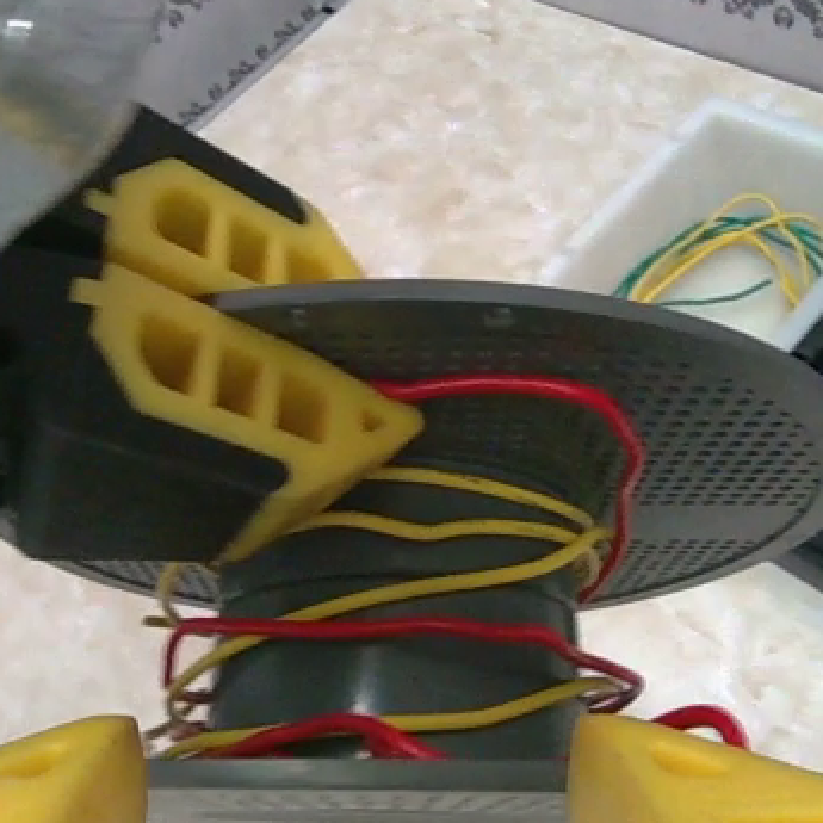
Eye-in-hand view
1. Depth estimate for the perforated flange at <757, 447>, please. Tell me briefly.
About 17.7 centimetres from the camera.
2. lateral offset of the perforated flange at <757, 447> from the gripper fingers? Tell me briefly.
7.7 centimetres right, more or less.
